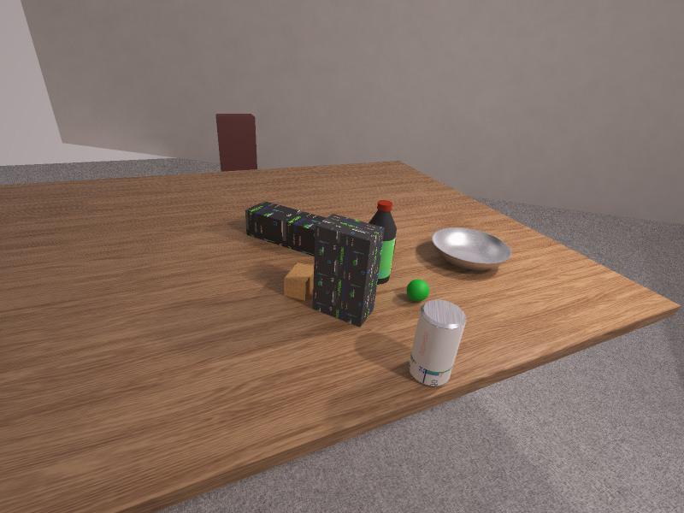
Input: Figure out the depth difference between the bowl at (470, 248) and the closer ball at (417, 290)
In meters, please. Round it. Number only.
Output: 0.24
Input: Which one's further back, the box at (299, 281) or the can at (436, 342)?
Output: box
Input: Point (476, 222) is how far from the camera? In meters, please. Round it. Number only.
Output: 1.16
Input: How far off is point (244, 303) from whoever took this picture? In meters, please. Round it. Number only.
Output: 0.73
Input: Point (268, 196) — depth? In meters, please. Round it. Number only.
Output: 1.23
